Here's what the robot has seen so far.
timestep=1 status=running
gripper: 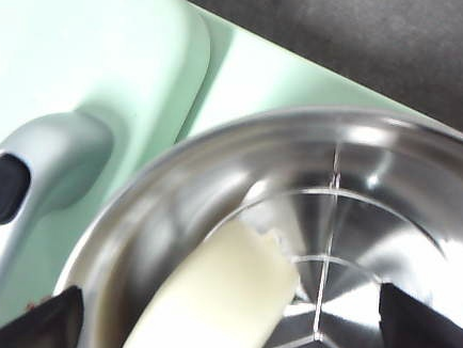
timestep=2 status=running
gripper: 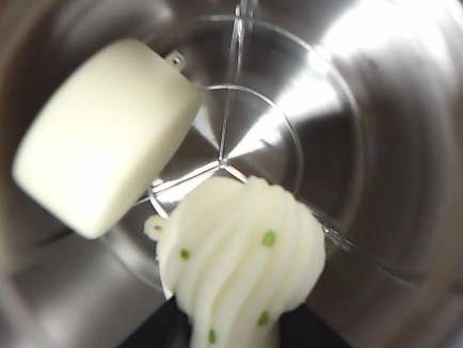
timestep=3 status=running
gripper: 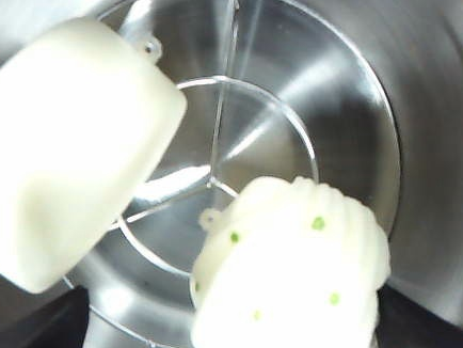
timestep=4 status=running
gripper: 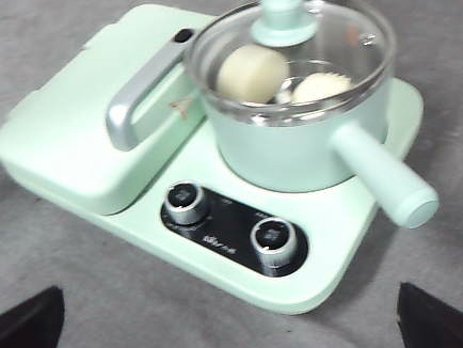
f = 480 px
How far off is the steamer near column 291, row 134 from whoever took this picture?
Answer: approximately 13.5 inches
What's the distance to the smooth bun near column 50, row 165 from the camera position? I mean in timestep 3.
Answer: approximately 3.8 inches
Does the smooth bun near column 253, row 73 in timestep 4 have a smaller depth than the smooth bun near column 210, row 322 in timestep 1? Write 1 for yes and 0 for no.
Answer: 0
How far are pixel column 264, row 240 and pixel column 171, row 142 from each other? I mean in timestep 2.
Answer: approximately 2.5 inches
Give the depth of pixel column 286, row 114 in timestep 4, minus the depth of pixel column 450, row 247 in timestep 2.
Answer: 7.9 inches
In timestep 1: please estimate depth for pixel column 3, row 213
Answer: approximately 5.8 inches
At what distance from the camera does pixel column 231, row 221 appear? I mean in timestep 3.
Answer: approximately 4.7 inches
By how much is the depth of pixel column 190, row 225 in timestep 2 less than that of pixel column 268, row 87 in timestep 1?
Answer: 3.6 inches
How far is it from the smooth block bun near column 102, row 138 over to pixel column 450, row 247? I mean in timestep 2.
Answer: approximately 4.0 inches
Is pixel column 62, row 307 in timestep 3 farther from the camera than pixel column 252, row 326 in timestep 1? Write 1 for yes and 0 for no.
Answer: 0
